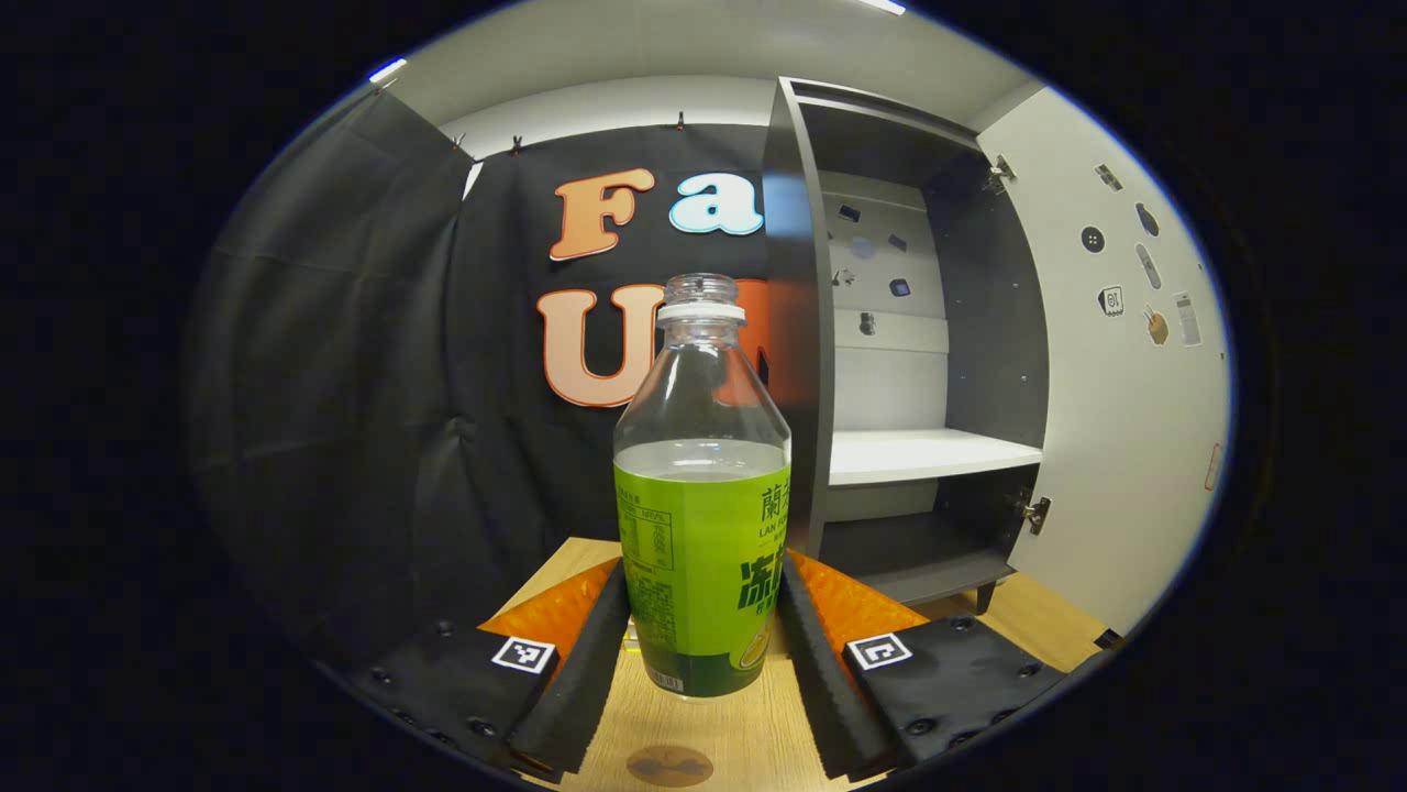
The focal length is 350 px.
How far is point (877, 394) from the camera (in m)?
0.576
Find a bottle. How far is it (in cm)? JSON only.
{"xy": [702, 484], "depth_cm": 9.4}
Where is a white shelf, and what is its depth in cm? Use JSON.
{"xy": [929, 453], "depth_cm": 35.0}
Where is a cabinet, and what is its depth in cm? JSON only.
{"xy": [914, 364], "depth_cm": 56.3}
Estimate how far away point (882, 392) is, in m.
0.575
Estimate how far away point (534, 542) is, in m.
0.817
